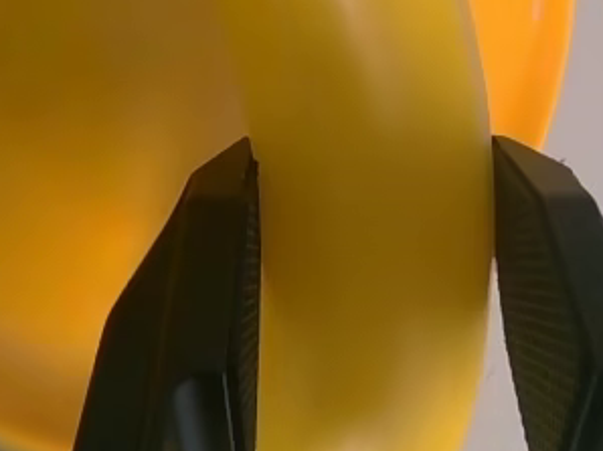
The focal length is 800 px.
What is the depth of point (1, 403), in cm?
14.5
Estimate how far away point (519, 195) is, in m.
0.109
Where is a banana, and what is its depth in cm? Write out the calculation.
Location: (351, 98)
Edge pixels: (242, 76), (477, 54)
Span in pixels = sqrt((477 - 242)**2 + (76 - 54)**2) = 236 px
True span ~ 3.3 cm
Depth = focal length * true span / span in pixels = 800 * 3.3 / 236 = 11.2 cm
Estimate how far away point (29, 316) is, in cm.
14.9
